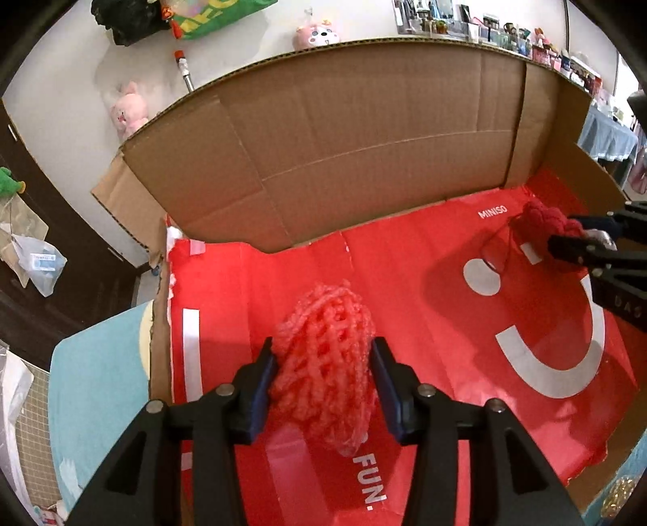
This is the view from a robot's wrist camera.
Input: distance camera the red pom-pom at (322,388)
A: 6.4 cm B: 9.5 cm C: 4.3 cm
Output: B
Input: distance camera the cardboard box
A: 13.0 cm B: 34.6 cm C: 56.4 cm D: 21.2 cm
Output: A
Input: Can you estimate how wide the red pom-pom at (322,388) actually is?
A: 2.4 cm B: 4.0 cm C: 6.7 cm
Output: B
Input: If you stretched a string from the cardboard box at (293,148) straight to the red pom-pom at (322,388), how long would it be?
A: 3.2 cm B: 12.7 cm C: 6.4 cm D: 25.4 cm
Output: B
